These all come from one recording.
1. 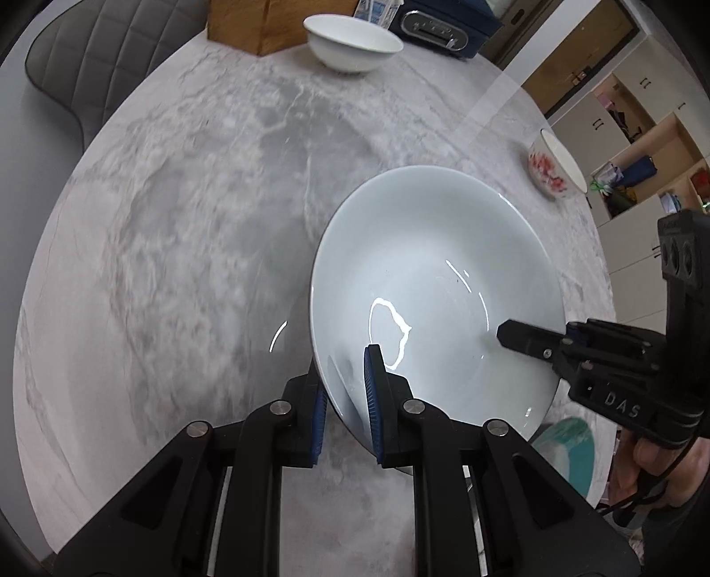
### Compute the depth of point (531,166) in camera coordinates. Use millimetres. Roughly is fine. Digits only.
304

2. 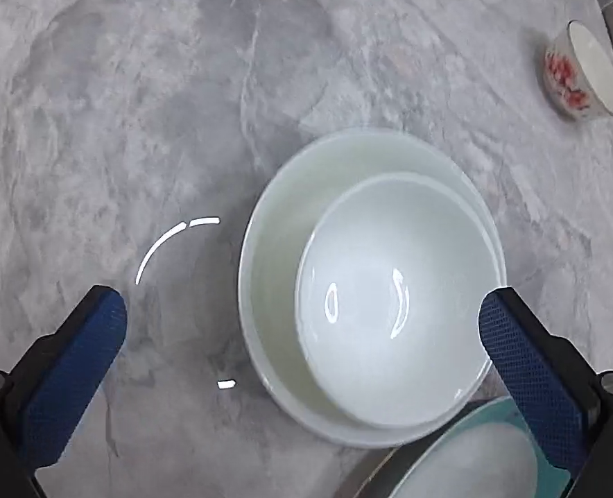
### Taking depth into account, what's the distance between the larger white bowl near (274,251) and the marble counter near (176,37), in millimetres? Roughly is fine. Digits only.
157

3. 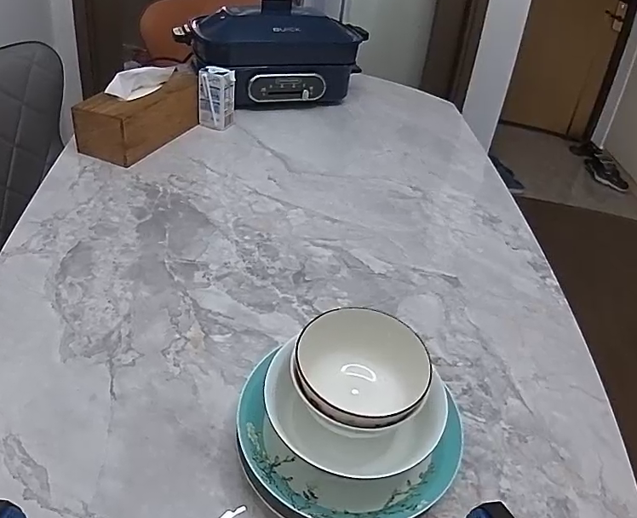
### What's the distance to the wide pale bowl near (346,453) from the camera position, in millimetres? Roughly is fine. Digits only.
386

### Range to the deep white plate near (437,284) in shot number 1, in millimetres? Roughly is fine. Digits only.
176

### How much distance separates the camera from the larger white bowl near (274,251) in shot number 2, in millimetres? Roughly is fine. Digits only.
181

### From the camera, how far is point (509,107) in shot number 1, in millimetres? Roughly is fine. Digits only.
410

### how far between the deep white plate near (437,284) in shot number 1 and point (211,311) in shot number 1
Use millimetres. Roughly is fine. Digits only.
146

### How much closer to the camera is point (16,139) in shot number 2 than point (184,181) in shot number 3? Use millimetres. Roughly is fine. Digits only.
606

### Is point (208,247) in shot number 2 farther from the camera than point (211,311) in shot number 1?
yes

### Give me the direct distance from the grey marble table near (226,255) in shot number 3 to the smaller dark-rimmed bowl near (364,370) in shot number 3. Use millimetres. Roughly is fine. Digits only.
300

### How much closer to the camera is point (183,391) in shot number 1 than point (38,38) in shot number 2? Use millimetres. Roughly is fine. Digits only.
64

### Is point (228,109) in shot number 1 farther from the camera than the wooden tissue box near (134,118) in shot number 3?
no

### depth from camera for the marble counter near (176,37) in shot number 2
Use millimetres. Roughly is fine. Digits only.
235

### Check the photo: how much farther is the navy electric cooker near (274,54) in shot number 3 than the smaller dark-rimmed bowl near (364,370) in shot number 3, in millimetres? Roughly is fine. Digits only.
517

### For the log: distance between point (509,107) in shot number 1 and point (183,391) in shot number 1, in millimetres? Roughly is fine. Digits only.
678

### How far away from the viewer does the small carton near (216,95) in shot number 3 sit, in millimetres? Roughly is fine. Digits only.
903

